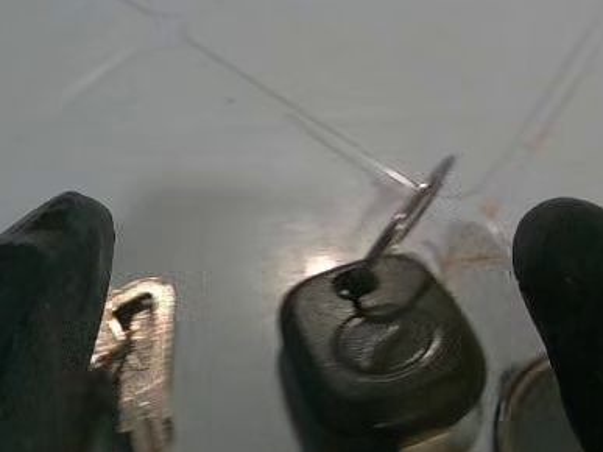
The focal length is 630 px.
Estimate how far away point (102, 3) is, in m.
0.201
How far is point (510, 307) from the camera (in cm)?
11.5
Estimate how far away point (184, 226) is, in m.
0.134
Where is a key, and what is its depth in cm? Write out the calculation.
Pixel: (384, 353)
Edge pixels: (301, 391), (484, 362)
Apparent size = √((484 − 301)² + (391 − 362)²) = 185 px
Physical size ≈ 3.0 cm
Distance = focal length × physical size / apparent size = 630 × 3.0 / 185 = 10.2 cm
